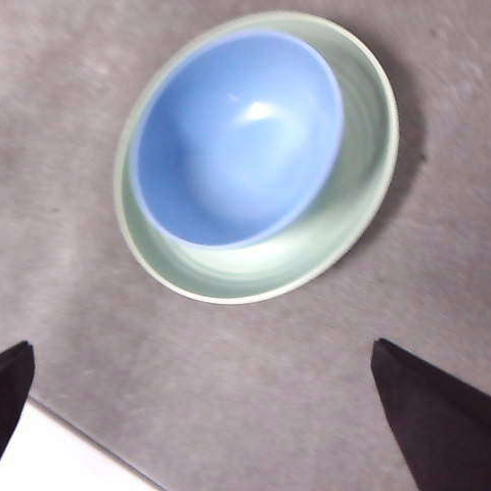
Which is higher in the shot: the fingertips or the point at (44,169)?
the point at (44,169)
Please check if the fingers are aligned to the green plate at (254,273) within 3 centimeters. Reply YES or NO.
NO
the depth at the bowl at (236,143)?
33.3 centimeters
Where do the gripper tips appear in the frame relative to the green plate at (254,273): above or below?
below
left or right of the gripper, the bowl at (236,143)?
right
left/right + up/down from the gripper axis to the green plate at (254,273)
3.4 centimeters right / 5.7 centimeters down
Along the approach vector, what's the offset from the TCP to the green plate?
17.4 centimeters
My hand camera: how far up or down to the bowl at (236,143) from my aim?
1.9 centimeters up
